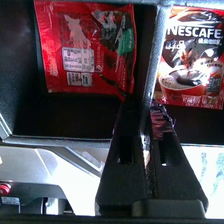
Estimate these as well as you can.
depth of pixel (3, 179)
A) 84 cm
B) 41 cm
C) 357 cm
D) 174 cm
B
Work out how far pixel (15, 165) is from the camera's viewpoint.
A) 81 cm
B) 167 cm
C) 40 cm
C
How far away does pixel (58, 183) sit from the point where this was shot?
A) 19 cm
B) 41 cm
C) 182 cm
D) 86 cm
B
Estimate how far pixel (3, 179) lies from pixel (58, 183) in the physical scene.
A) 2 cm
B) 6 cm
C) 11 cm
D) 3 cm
C
